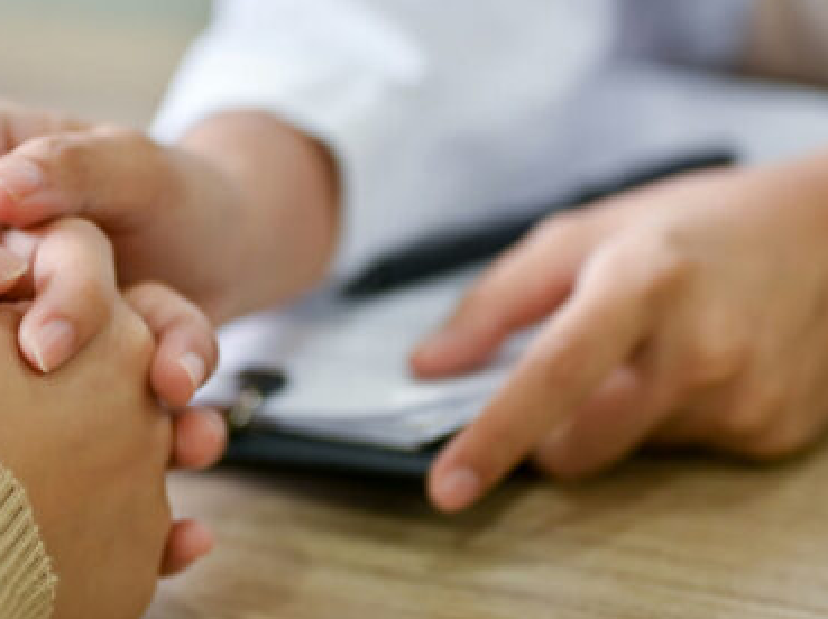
Prompt: Estimate how far from the lens the dark pen is. Tell me briefly.
Response: The depth is 0.677 meters.

